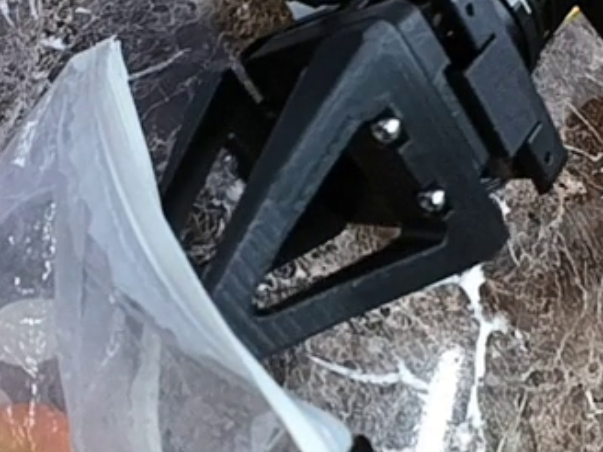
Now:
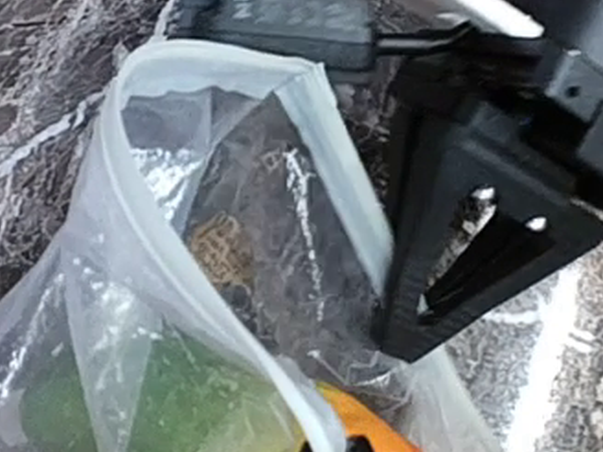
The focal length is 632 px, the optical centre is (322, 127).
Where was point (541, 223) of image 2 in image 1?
moved
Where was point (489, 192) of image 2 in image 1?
moved
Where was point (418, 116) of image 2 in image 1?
moved
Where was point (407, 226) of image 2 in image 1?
moved
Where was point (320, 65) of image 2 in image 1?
moved
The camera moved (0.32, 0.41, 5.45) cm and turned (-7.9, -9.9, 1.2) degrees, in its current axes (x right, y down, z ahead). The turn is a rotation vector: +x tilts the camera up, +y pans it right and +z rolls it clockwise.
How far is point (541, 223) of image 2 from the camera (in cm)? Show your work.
Same point in image 1: it moved, so can't triangulate
Depth ~ 17.9 cm
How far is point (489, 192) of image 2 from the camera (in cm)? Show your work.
Same point in image 1: it moved, so can't triangulate
Depth ~ 17.4 cm
